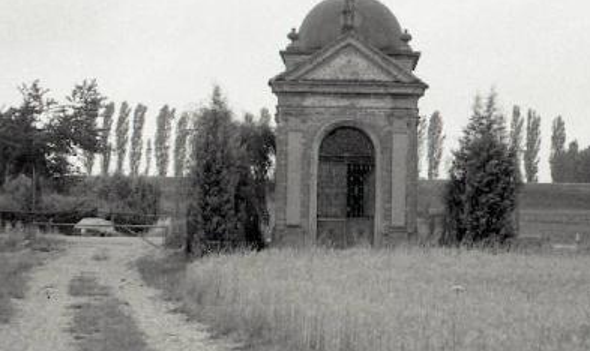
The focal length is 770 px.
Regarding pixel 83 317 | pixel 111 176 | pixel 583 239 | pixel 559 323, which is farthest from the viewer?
pixel 111 176

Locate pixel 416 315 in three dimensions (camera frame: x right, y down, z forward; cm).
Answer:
(160, 184, 1010)

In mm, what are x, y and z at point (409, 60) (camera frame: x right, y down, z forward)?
(4312, -4340, 28969)

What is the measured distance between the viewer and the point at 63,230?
1543 inches

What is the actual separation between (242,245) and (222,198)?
1.56 m

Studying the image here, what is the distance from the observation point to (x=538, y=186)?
7686 cm

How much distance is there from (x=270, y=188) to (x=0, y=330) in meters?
20.2

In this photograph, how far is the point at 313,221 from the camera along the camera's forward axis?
85.3ft

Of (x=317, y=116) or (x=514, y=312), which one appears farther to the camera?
(x=317, y=116)

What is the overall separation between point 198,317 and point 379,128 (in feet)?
43.2

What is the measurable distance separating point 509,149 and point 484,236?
3.09 meters

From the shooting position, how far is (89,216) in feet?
143

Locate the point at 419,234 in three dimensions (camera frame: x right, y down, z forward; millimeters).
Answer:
(4379, 2081, 27014)

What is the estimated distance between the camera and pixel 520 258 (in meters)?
18.6

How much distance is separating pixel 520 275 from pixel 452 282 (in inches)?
71.1

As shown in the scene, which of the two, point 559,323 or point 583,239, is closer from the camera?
point 559,323

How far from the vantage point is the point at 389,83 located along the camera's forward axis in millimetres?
25644

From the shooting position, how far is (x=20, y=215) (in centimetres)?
3663

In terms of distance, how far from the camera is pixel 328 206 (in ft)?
103

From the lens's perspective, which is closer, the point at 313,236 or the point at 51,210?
the point at 313,236

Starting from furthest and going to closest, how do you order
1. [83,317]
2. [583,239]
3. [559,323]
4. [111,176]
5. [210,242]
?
[111,176] > [583,239] > [210,242] > [83,317] > [559,323]

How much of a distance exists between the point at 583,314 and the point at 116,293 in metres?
11.7

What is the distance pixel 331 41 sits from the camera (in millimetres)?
27392
